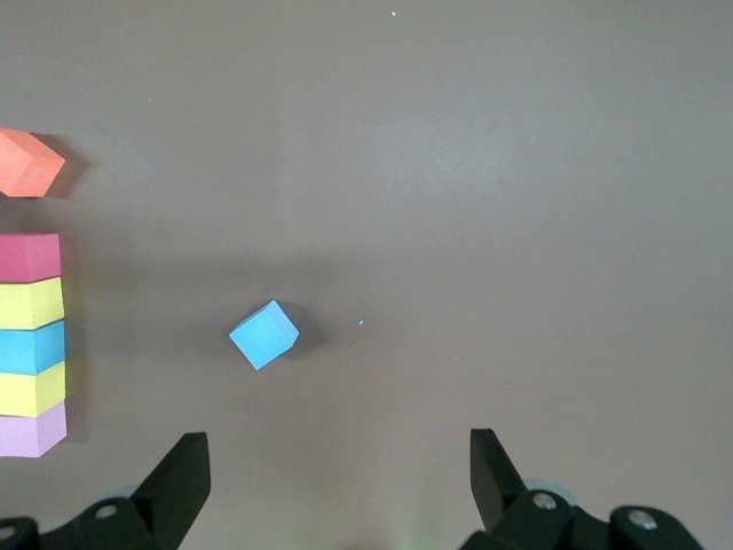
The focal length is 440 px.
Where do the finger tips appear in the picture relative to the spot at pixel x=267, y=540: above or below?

above

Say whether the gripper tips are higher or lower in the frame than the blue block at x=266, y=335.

lower

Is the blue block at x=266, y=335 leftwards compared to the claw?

yep

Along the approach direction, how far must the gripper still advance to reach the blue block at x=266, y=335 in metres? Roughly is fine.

approx. 0.41 m

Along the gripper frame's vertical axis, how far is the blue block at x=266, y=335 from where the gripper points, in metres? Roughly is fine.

down by 0.06 m

